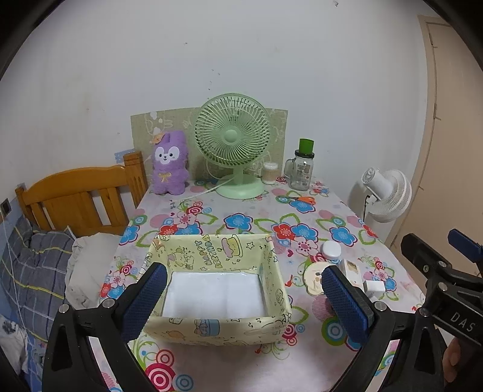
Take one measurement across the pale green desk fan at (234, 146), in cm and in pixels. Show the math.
Real size ≈ 19.6 cm
Opposite edges: (195, 141), (265, 150)
Apparent size = √((265 - 195)² + (150 - 141)²) = 71 px
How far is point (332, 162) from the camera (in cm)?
79.0
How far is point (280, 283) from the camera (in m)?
0.22
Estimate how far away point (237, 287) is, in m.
0.31
